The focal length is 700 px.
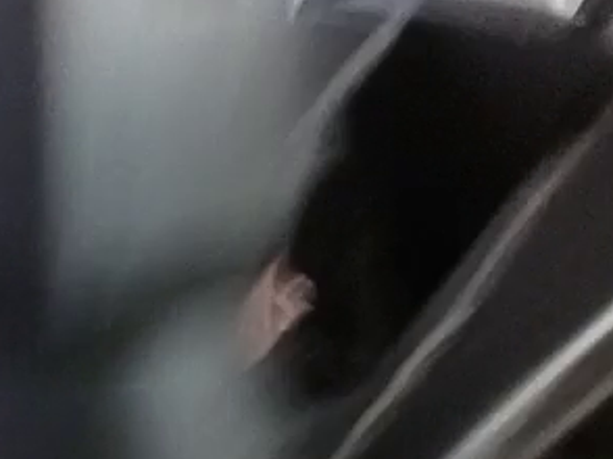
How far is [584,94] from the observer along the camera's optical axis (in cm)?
7.5

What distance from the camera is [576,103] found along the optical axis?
76 millimetres

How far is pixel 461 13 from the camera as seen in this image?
0.09m

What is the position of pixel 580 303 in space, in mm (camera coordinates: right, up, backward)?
(24, -6, -59)

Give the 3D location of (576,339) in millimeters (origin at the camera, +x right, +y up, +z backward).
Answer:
(24, -9, -59)

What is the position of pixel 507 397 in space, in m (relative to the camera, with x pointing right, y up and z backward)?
(0.018, -0.014, -0.059)

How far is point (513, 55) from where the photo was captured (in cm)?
8.0

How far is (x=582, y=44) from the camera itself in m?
0.08

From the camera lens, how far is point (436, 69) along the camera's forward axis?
8.2 cm

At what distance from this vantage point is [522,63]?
0.08 metres

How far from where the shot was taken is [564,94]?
0.08 m

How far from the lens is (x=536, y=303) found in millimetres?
59
